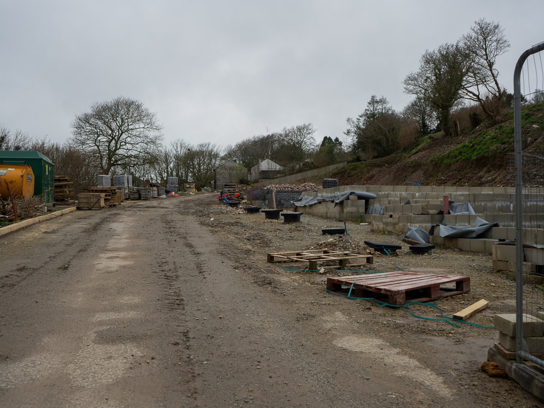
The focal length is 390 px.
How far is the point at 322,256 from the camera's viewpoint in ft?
26.7

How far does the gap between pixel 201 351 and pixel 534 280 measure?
550 cm

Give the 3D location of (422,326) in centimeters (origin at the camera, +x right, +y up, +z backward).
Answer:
(169, -139, -440)

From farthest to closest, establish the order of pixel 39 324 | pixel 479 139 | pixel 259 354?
pixel 479 139, pixel 39 324, pixel 259 354

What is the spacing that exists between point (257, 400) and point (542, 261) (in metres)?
5.55

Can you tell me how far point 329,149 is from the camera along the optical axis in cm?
4742

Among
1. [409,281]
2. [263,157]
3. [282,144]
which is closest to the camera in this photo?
[409,281]

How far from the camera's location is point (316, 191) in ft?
71.2

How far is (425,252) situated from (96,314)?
23.9ft

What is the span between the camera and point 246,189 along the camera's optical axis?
32651 millimetres

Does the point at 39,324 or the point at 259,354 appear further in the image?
the point at 39,324

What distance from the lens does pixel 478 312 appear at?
16.0 feet

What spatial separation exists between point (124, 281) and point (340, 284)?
135 inches

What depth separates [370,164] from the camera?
37775 millimetres

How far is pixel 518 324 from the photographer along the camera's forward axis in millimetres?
2993

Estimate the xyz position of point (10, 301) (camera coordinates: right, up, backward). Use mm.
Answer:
(-3428, -1280, -5108)

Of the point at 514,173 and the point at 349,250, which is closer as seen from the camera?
the point at 514,173

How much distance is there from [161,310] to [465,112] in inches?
1223

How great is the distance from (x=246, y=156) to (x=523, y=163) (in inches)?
2596

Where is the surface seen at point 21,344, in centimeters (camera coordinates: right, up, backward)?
(-240, -135, -373)

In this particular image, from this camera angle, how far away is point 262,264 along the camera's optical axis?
806 cm

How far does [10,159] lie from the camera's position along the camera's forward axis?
16643mm
